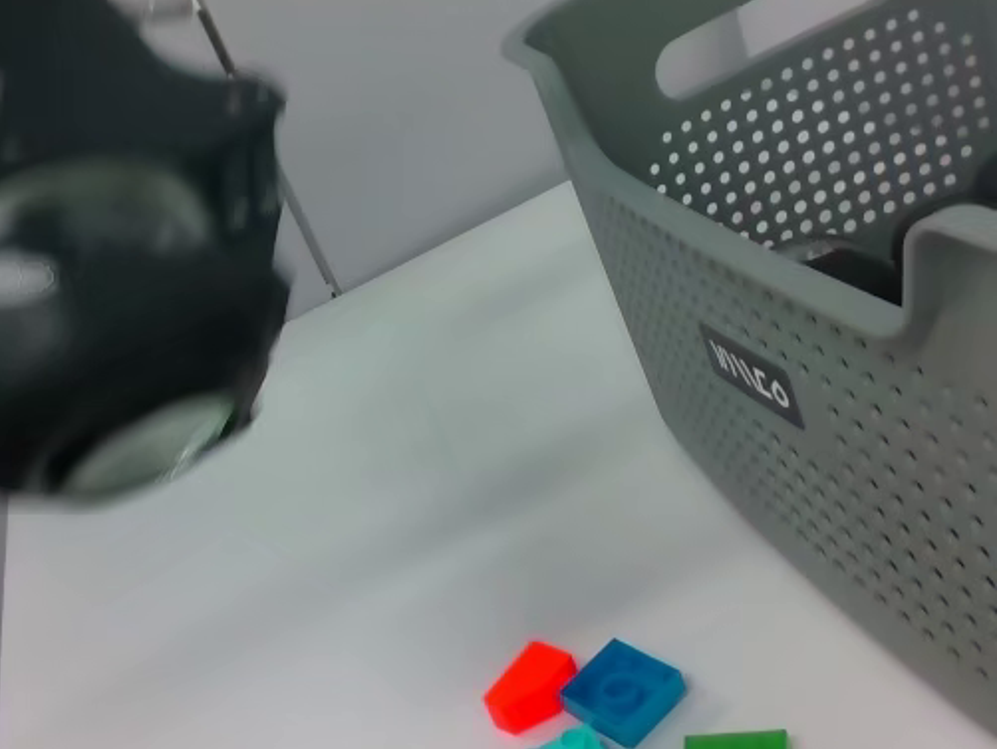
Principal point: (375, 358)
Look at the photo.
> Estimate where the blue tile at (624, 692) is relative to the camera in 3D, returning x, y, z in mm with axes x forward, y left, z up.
(423, -88, -116)
